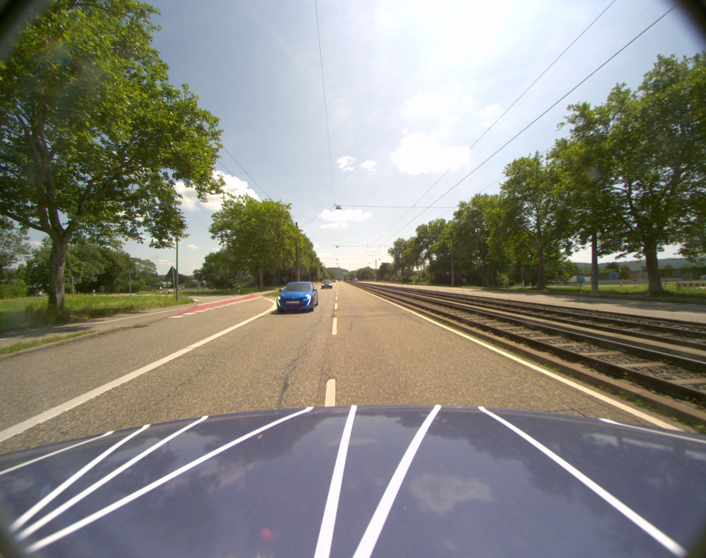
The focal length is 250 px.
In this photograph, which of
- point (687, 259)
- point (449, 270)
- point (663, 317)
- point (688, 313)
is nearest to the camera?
point (663, 317)

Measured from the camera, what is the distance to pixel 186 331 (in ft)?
28.5

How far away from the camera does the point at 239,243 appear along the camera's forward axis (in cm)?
3947

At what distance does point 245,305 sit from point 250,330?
32.6ft

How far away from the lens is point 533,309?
12388mm

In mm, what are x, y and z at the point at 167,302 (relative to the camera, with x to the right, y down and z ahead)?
(-14366, 1562, 19086)

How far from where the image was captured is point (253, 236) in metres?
32.4

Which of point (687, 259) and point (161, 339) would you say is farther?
point (687, 259)

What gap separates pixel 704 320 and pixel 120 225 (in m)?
28.3

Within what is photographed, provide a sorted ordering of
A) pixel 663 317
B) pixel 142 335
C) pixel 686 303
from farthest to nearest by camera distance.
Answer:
pixel 686 303, pixel 663 317, pixel 142 335

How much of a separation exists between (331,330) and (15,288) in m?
61.9

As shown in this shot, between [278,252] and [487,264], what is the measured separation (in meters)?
40.1

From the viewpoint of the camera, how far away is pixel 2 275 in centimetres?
4060

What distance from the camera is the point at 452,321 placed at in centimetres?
1060

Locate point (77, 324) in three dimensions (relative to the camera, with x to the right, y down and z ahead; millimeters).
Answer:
(-11488, 1749, 10281)

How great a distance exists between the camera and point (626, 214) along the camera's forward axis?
64.0ft

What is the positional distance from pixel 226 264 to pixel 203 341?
100ft

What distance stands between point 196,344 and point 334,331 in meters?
3.82

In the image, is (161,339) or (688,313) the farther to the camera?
(688,313)

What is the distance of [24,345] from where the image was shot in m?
6.75

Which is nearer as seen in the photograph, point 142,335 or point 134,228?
point 142,335

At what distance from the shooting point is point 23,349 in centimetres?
603

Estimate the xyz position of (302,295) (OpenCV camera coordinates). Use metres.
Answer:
(-2.47, 0.64, 11.79)
